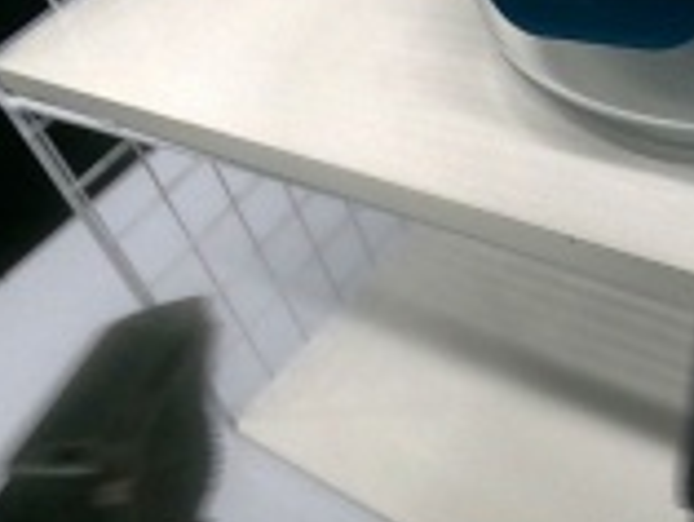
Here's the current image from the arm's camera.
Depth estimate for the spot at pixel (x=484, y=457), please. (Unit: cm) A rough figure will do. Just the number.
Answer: 36
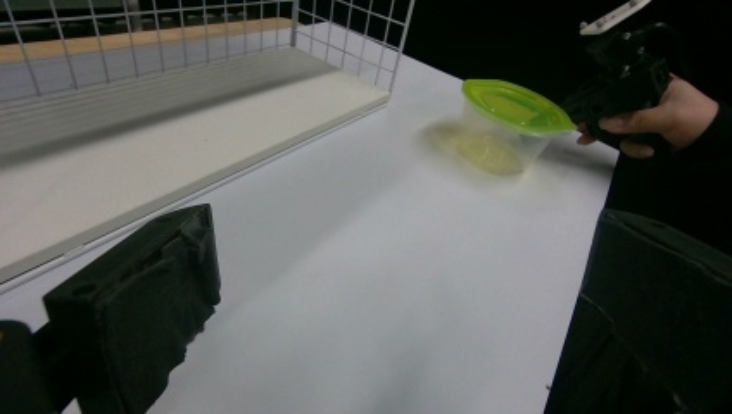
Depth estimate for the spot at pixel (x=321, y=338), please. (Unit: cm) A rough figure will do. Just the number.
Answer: 20
